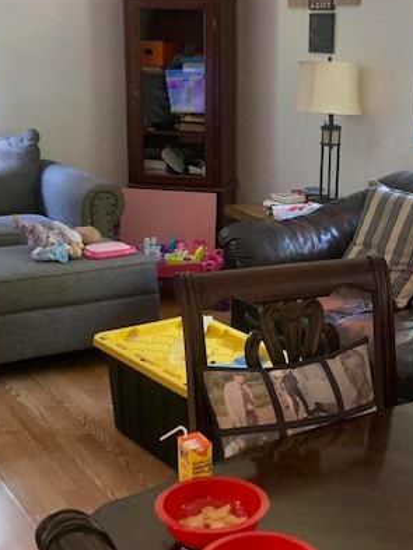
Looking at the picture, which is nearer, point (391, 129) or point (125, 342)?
point (125, 342)

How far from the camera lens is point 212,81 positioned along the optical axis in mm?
4846

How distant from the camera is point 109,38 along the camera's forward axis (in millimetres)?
5222

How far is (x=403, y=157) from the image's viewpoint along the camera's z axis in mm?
4015

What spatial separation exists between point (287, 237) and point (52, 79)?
228 centimetres

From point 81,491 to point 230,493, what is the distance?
1.75 metres

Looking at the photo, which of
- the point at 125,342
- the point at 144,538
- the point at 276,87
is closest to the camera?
the point at 144,538

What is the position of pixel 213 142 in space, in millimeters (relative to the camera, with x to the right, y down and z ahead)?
(45, -771, 4920)

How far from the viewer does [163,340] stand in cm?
312

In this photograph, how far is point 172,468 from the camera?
2867 mm

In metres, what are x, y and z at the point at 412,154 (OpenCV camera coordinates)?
(0.98, -0.58, 3.97)

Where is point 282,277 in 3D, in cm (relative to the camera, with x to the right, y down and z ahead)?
(13, 0, 149)

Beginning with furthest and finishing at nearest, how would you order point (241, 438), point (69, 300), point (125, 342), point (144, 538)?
point (69, 300)
point (125, 342)
point (241, 438)
point (144, 538)

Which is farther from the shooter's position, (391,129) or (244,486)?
(391,129)

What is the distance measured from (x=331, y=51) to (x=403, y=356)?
7.31 feet

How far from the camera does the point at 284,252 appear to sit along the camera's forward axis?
3480 millimetres

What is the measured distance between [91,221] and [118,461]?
157 cm

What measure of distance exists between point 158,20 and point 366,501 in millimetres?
4536

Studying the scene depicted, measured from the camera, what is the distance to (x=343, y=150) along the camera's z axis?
4377 millimetres

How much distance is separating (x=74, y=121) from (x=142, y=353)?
264 centimetres

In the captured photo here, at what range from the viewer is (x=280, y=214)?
403 cm

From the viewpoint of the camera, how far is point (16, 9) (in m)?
4.95
